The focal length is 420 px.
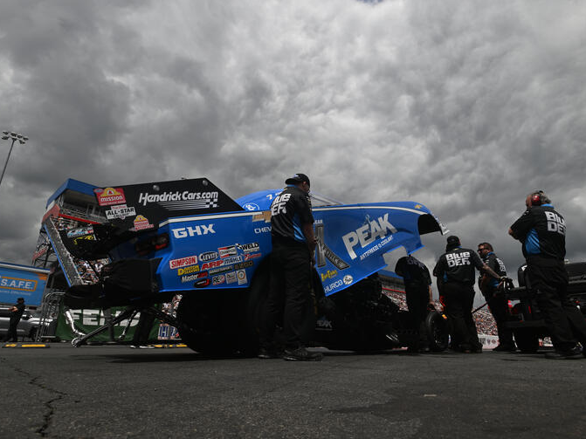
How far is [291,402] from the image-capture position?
1.69 metres

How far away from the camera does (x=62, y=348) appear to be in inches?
295

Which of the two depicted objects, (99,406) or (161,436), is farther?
(99,406)

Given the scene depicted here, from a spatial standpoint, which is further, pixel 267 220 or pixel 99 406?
pixel 267 220

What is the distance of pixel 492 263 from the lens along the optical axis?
23.3ft

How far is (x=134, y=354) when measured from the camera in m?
5.02

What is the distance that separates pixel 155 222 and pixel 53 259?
4144 cm

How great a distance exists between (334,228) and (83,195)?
132 feet

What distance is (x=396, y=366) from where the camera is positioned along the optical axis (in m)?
3.08

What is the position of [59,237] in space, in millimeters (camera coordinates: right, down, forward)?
(-2189, 174, 3977)

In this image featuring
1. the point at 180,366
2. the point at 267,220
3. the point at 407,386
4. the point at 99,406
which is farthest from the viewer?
the point at 267,220

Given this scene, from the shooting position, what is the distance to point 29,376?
2491 millimetres

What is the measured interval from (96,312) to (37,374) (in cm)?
1079

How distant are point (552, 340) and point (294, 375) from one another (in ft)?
10.3

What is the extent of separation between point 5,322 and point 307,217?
1641 centimetres

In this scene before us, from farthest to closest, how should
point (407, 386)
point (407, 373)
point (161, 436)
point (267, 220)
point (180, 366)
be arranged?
1. point (267, 220)
2. point (180, 366)
3. point (407, 373)
4. point (407, 386)
5. point (161, 436)

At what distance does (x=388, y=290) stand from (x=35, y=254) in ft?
136

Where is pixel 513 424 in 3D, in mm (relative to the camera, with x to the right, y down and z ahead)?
(727, 678, 1351)

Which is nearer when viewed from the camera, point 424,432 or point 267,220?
point 424,432

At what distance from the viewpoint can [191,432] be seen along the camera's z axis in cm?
125

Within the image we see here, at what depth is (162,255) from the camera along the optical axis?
3537 millimetres

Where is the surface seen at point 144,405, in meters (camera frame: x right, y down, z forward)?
(-0.57, 0.72, 1.63)

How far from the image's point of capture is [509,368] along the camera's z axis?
298 centimetres
